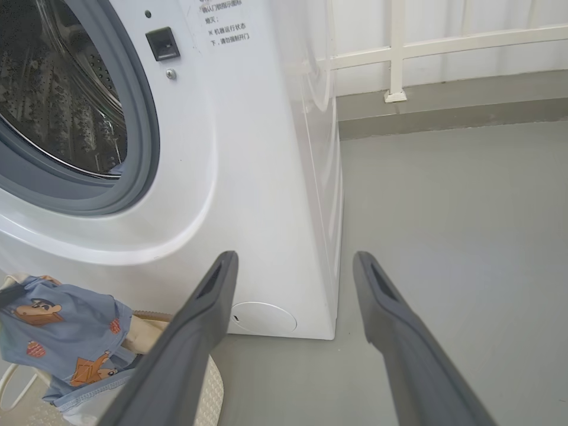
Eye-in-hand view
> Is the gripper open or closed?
Open
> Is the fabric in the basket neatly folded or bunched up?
Bunched up
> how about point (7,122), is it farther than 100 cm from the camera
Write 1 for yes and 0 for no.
0
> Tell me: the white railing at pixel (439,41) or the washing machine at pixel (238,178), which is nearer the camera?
Between the white railing at pixel (439,41) and the washing machine at pixel (238,178), the one more in the foreground is the washing machine.
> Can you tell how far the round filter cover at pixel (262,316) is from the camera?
The round filter cover at pixel (262,316) sits 43.4 cm from the camera.
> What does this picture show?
A gripper is held in front of a white front-loading washing machine on a grey floor, with a basket holding blue patterned fabric at the lower left and a white railing behind.
